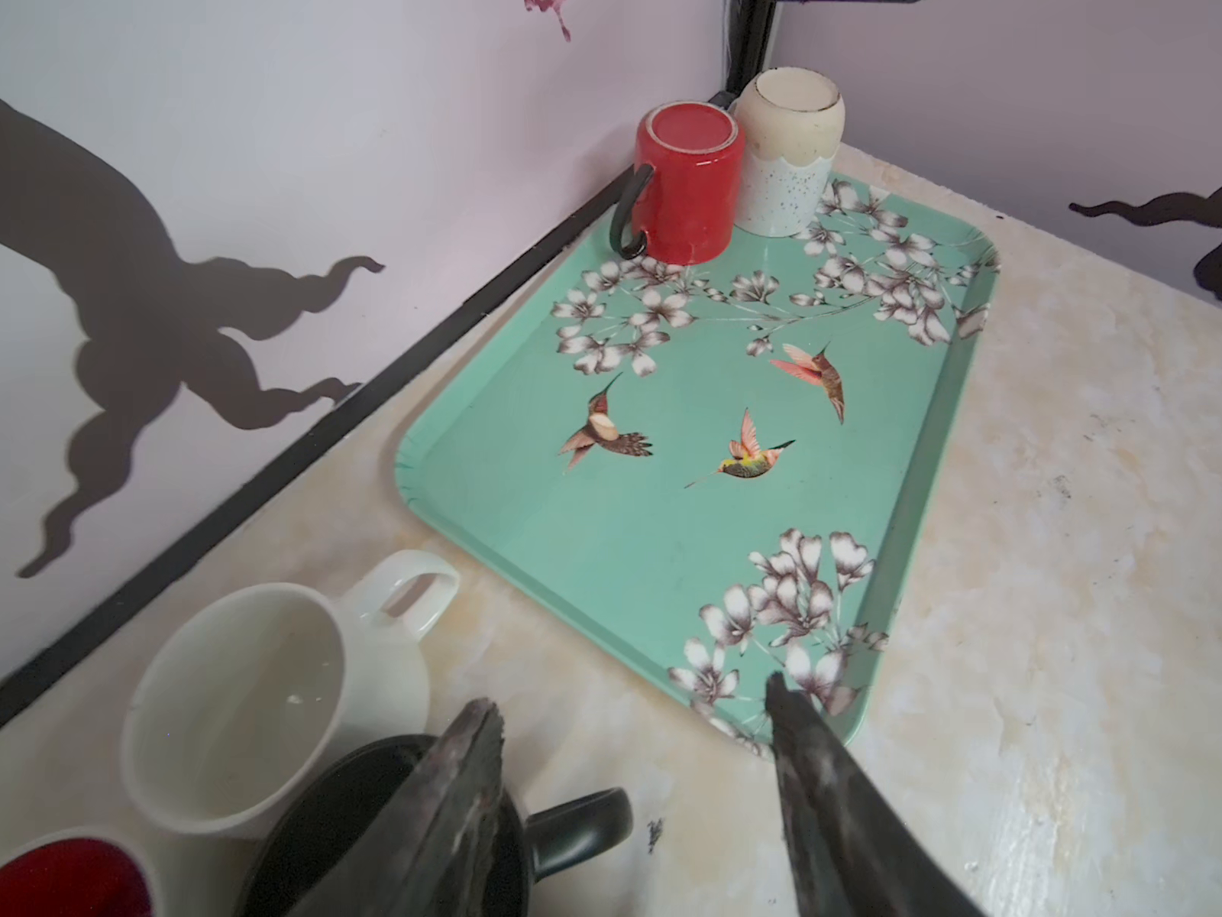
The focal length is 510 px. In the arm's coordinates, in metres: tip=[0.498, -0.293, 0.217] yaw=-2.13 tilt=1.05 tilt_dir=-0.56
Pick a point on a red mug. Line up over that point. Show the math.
Red mug: at (680, 196)
Spot straight below the gripper: (627, 777)
Gap right in the image ≈ 0.043 m
Gap up in the image ≈ 0.346 m
Image right, in the arm's axes = (cos(yaw), sin(yaw)) = (cos(-2.13), sin(-2.13)) = (-0.531, -0.848)
Image up, in the arm's axes = (-sin(yaw), cos(yaw)) = (0.848, -0.531)
Move = gap right · image right + gap up · image up = 0.043 · (-0.531, -0.848) + 0.346 · (0.848, -0.531) = (0.271, -0.220) m
New position = tip + move = (0.498, -0.293) + (0.271, -0.220) = (0.769, -0.513) m
Distance to move = √(0.271² + (-0.220)²) = 0.349 m
Already lined up (within 0.02 m)? 0.349 ≥ 0.02, so no
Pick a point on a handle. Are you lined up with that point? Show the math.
Handle: at (578, 829)
Spot straight below the gripper: (627, 777)
Gap right in the image ≈ -0.018 m
Gap up in the image ≈ -0.017 m
Image right, in the arm's axes = (cos(yaw), sin(yaw)) = (cos(-2.13), sin(-2.13)) = (-0.531, -0.848)
Image up, in the arm's axes = (-sin(yaw), cos(yaw)) = (0.848, -0.531)
Move = gap right · image right + gap up · image up = -0.018 · (-0.531, -0.848) + (-0.017) · (0.848, -0.531) = (-0.005, 0.024) m
New position = tip + move = (0.498, -0.293) + (-0.005, 0.024) = (0.493, -0.269) m
Distance to move = √((-0.005)² + 0.024²) = 0.025 m
Lined up (within 0.02 m)? 0.025 ≥ 0.02, so no
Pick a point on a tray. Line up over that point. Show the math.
Tray: at (736, 575)
Spot straight below the gripper: (627, 777)
Gap right in the image ≈ 0.067 m
Gap up in the image ≈ 0.096 m
Image right, in the arm's axes = (cos(yaw), sin(yaw)) = (cos(-2.13), sin(-2.13)) = (-0.531, -0.848)
Image up, in the arm's axes = (-sin(yaw), cos(yaw)) = (0.848, -0.531)
Move = gap right · image right + gap up · image up = 0.067 · (-0.531, -0.848) + 0.096 · (0.848, -0.531) = (0.046, -0.108) m
New position = tip + move = (0.498, -0.293) + (0.046, -0.108) = (0.544, -0.401) m
Distance to move = √(0.046² + (-0.108)²) = 0.117 m
Already lined up (within 0.02 m)? 0.117 ≥ 0.02, so no
